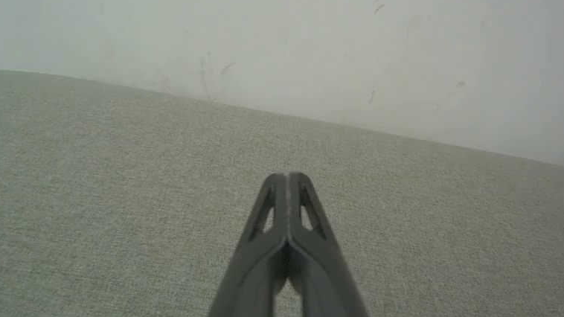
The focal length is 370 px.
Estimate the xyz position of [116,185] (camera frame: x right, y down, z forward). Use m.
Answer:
(-0.117, 0.019, 0.267)

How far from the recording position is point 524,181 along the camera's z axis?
323 millimetres

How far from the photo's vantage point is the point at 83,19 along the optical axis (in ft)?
1.679

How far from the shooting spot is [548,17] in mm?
453

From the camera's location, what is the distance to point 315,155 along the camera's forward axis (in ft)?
1.062

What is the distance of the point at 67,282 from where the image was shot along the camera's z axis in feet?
0.666

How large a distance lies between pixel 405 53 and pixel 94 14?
43.9 centimetres

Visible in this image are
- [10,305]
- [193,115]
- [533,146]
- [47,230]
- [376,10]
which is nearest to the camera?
[10,305]

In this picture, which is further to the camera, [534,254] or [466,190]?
[466,190]

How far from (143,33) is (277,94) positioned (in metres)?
0.209

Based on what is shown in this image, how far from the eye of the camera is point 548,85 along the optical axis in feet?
1.671

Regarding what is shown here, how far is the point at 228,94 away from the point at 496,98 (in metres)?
0.404

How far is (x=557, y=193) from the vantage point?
1.028 ft

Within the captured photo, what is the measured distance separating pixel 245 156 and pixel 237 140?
2.9cm

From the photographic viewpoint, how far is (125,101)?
1.250 feet

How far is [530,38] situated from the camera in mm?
472

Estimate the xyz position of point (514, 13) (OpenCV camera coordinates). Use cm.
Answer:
(30.7, -19.1, 45.5)

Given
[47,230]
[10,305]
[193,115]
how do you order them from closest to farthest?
[10,305], [47,230], [193,115]

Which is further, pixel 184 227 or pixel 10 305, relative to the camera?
pixel 184 227

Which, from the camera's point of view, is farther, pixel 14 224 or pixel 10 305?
pixel 14 224

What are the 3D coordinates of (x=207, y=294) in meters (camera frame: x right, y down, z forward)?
(-0.040, 0.073, 0.205)

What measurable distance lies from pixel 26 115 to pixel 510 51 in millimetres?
580

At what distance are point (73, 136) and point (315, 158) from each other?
20.5 cm
